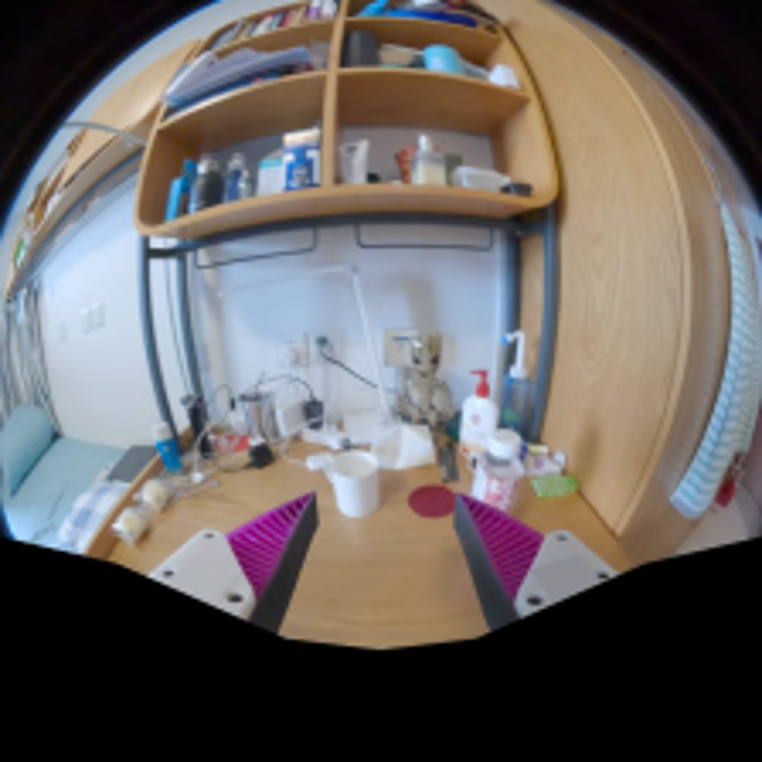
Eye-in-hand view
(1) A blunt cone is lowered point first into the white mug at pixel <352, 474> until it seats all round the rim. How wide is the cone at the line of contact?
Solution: 0.072 meters
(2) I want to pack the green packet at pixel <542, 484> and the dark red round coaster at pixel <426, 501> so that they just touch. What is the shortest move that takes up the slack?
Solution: 0.154 meters
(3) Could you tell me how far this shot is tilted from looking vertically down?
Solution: 69°
